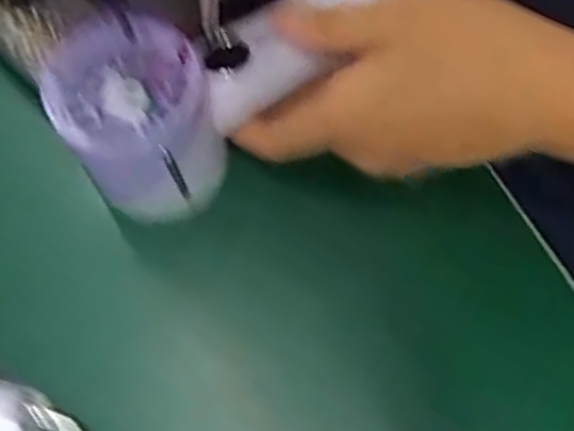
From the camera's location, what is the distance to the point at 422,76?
29.7 cm

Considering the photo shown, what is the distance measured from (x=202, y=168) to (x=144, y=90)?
0.134 ft

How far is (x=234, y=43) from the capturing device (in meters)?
0.341

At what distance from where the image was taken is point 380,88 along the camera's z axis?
298 mm

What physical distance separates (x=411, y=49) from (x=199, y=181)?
110 millimetres

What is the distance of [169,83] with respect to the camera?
0.326 m

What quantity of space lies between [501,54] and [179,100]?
13.2 centimetres

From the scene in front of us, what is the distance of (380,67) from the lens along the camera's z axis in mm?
299

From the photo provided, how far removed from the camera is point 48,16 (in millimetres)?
403

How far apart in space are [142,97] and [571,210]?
0.247 meters

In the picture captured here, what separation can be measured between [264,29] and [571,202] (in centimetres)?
20.6

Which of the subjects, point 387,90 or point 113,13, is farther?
point 113,13

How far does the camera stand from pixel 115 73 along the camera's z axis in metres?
0.334

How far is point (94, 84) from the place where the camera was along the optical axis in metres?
0.332

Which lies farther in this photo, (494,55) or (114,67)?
(114,67)

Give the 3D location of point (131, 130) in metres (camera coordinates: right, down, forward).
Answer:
(-0.063, -0.035, 0.320)

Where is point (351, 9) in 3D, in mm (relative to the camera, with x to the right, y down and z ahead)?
(27, -85, 314)

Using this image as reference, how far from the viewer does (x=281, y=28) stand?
333mm

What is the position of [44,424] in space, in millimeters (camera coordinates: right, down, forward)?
(-90, 78, 290)

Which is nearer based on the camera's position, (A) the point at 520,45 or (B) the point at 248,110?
(A) the point at 520,45

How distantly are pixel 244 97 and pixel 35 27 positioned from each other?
0.134 meters
